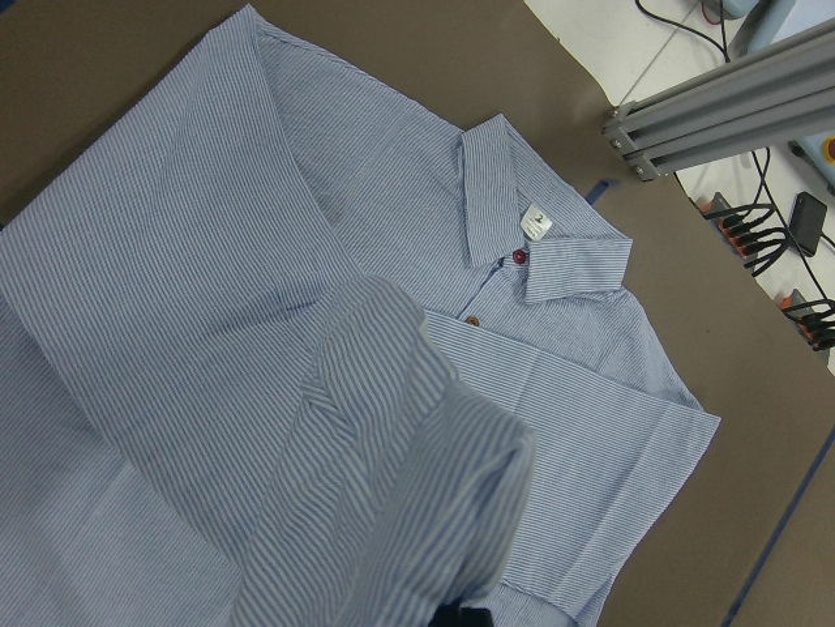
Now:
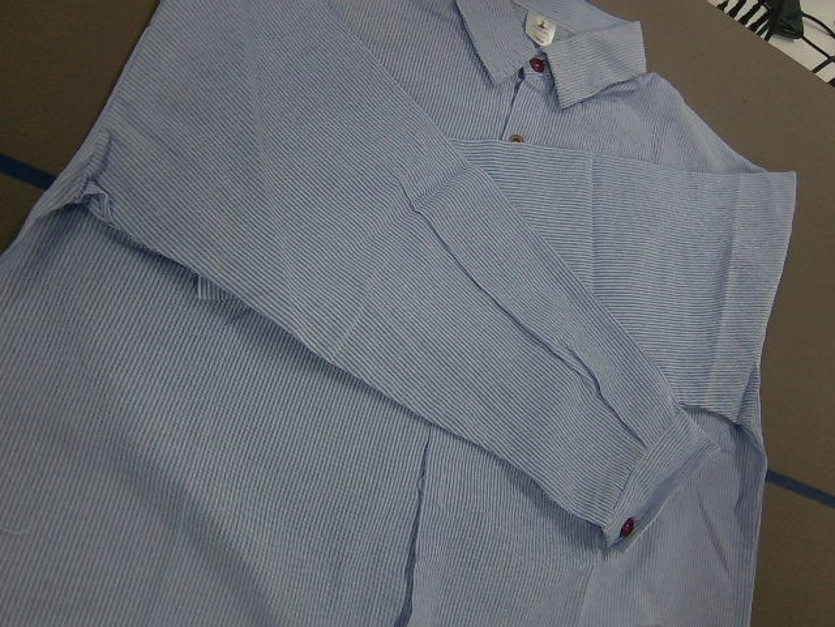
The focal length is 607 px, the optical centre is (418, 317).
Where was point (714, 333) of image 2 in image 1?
[585, 539]
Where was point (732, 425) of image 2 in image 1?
[571, 620]
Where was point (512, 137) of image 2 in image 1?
[468, 318]
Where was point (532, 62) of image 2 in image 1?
[516, 253]
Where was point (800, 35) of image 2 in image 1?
[808, 257]
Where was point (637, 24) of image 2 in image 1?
[629, 241]
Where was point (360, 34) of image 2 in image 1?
[365, 190]
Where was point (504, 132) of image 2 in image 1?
[463, 311]
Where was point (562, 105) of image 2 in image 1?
[528, 299]
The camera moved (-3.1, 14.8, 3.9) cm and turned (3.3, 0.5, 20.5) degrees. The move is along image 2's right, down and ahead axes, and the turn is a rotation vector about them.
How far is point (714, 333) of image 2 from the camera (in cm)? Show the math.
Match in image 1: (585, 539)
Lens distortion: small
Without the rotation = (585, 539) rotated by (-3.3, -0.5, -20.5) degrees = (657, 504)
Parallax in y = 504 - 333 = 171 px
Pixels from centre = 504 - 317 = 187 px
Depth = (focal length · move down - pixels from centre · move ahead) / parallax = (607 · 14.8 - 187 · 3.9) / 171 = (8983.6 - 729.3) / 171 = 8254.3 / 171 = 48.3 cm
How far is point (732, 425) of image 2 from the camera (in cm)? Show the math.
Match in image 1: (571, 620)
Lens distortion: small
Without the rotation = (571, 620) rotated by (-3.3, -0.5, -20.5) degrees = (675, 589)
Parallax in y = 589 - 425 = 164 px
Pixels from centre = 589 - 317 = 272 px
Depth = (focal length · move down - pixels from centre · move ahead) / parallax = (607 · 14.8 - 272 · 3.9) / 164 = (8983.6 - 1060.8) / 164 = 7922.8 / 164 = 48.3 cm
